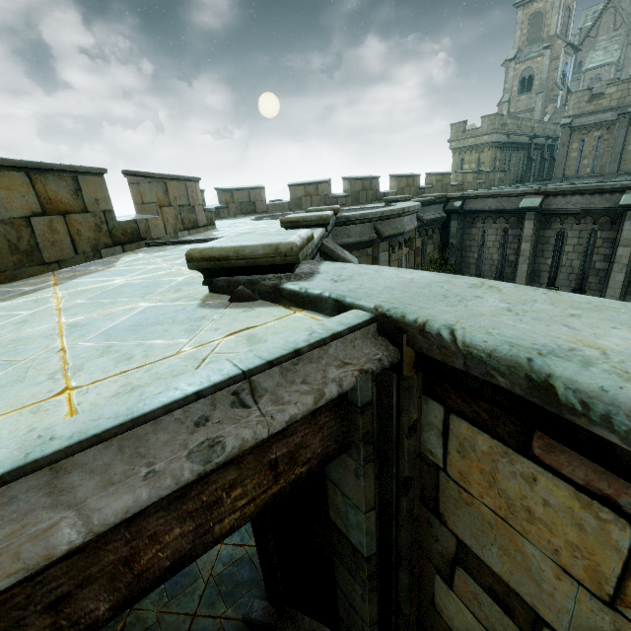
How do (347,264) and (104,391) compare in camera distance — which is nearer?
(104,391)

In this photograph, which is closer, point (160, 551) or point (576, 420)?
point (576, 420)

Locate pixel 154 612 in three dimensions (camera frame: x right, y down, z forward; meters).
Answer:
(-2.22, 4.09, 4.34)

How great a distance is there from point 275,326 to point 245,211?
53.5ft

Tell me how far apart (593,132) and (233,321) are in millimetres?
31964

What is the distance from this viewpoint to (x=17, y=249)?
13.4 feet

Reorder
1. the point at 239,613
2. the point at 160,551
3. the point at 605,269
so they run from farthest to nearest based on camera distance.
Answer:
the point at 605,269 → the point at 239,613 → the point at 160,551

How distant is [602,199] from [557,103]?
41.9 metres

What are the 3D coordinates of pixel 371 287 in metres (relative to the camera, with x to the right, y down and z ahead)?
(0.35, -0.18, 1.98)

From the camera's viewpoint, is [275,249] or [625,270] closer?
[275,249]

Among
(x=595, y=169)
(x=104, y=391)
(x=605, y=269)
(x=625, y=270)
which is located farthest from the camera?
(x=595, y=169)

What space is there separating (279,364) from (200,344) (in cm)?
62

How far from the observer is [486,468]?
1.47 m

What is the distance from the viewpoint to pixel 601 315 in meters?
1.32

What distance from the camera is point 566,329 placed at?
4.00 feet

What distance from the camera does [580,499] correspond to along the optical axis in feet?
3.73

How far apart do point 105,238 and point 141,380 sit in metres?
5.31

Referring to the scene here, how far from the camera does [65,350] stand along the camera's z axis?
1786mm

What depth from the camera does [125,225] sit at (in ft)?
19.7

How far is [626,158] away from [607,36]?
197ft

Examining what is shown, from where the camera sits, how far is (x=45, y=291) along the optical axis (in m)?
3.32

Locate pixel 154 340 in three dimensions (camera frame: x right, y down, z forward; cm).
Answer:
(-93, 14, 181)

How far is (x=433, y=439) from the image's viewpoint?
1.74 metres
